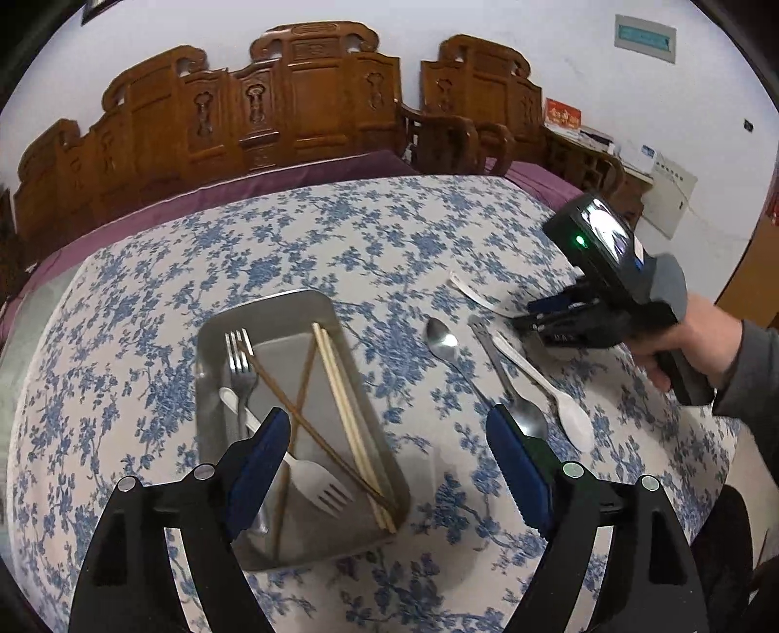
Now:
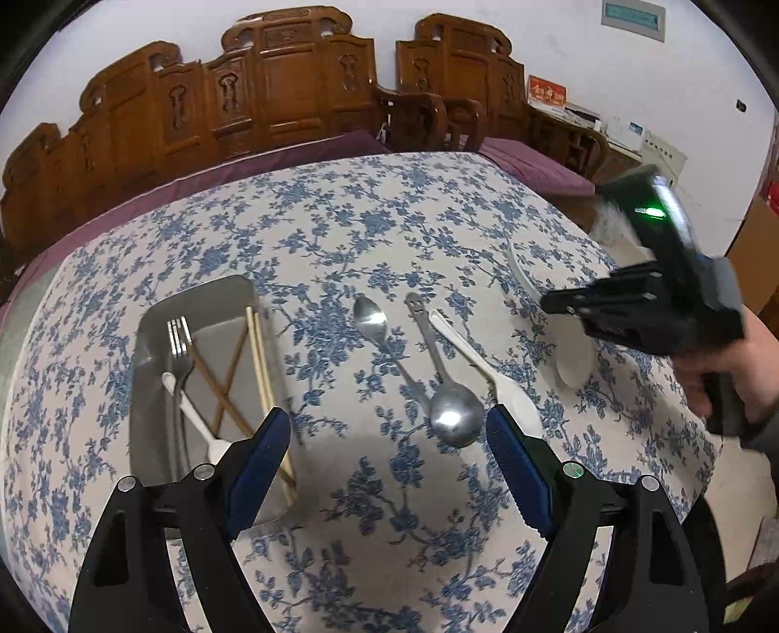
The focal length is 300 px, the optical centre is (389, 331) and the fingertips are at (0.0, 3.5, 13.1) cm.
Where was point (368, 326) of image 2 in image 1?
[443, 347]
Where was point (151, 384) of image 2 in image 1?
[207, 399]
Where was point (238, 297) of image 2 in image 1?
[311, 313]
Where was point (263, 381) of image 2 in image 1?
[340, 398]
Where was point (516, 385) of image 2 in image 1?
[574, 402]
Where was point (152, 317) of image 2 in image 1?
[210, 328]
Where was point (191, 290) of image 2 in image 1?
[256, 302]
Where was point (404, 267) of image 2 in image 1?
[462, 290]
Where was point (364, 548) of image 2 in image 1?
[452, 556]
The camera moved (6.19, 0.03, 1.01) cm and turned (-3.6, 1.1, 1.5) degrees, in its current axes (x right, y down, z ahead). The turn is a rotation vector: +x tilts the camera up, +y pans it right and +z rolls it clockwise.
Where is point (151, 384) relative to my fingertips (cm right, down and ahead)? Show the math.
Same point in image 1: (207, 399)
Lens distortion: too large to triangulate
Depth ≈ 19.9 cm
Right of the camera ≈ -20.9 cm
Down from the camera ≈ 4.7 cm
From the fingertips = (right, down, depth) - fingertips = (-20.9, 4.7, 19.9) - (0.0, 3.5, 13.1) = (-20.9, 1.2, 6.8) cm
Between the fingers? no
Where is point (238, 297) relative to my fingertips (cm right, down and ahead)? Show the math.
Same point in image 1: (311, 313)
Lens distortion: too large to triangulate
Depth ≈ 26.0 cm
Right of the camera ≈ -14.4 cm
Down from the camera ≈ -3.3 cm
From the fingertips = (right, down, depth) - fingertips = (-14.4, -3.3, 26.0) - (0.0, 3.5, 13.1) = (-14.4, -6.8, 12.9) cm
Between the fingers? no
